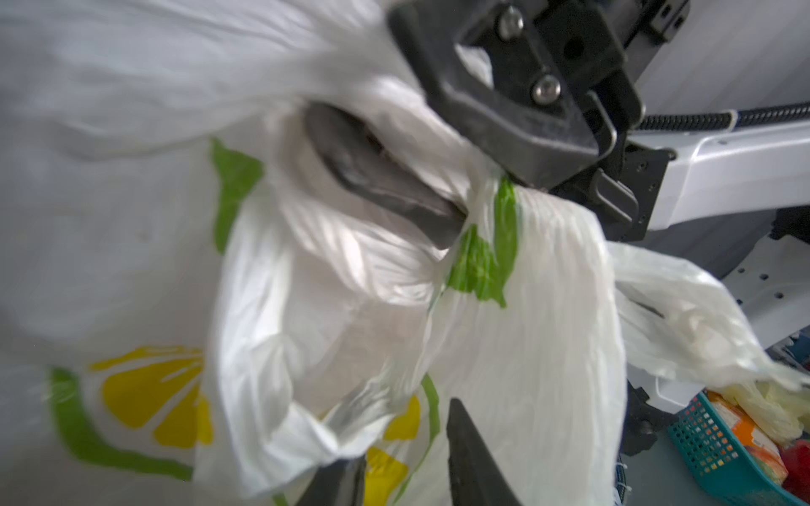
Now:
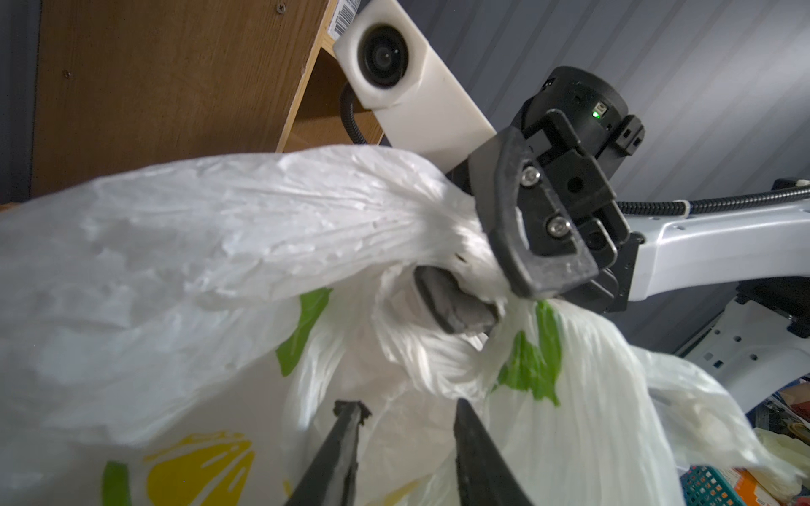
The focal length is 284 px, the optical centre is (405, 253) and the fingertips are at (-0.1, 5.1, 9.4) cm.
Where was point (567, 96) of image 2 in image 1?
out of view
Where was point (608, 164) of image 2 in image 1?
[637, 56]
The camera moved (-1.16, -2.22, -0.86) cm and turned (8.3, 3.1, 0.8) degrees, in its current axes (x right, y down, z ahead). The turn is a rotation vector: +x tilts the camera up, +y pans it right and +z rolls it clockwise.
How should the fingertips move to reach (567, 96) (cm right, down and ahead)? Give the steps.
Match in image 1: out of view, so can't triangulate
Estimated depth: about 17.9 cm
Right of the camera: about 10.2 cm
Down from the camera: about -9.3 cm
Offset = (right, down, depth) - fingertips = (10.2, -9.3, 17.9) - (-0.1, 5.1, 9.4) = (10.3, -14.4, 8.5) cm
Would the fingertips close on that exact spot? no
